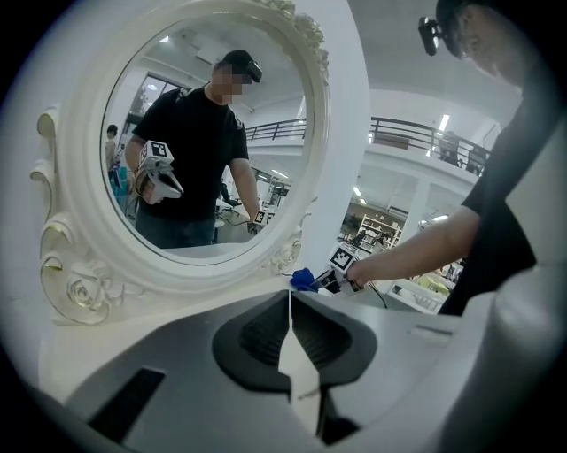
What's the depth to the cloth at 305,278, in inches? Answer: Roughly 18.1 inches.
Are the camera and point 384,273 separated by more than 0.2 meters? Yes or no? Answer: Yes.
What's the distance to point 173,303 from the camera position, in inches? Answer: Roughly 7.9 inches.
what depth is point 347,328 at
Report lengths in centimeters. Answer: Roughly 5.2 centimeters.
